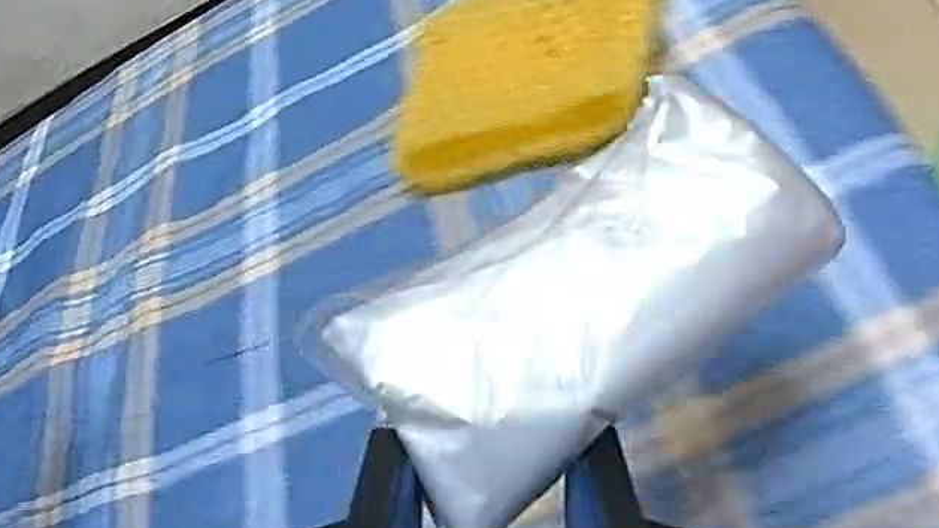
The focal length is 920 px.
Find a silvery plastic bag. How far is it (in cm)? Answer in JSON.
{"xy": [521, 343], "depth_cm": 10.9}
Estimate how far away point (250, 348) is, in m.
0.264
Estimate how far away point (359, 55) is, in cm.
34.4
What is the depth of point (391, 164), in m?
0.289
